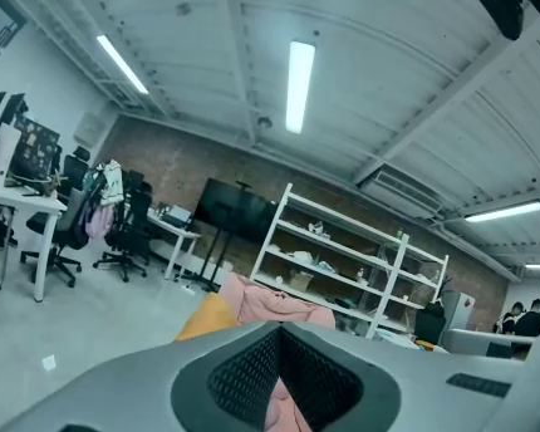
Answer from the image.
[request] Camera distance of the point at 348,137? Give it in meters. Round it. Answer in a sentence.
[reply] The distance between the lens and the point at 348,137 is 2.5 meters.
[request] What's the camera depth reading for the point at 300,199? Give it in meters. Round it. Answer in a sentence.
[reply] Relative to the camera, the point at 300,199 sits at a depth of 2.7 meters.
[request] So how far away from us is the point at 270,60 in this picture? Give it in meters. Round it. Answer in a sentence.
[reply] From the lens, the point at 270,60 is about 1.8 meters away.
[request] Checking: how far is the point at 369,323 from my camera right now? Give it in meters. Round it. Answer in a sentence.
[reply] From the viewpoint of this photo, the point at 369,323 is 2.8 meters away.
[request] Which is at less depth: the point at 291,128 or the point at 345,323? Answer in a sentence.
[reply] Between the point at 291,128 and the point at 345,323, the one that comes first in depth is the point at 291,128.
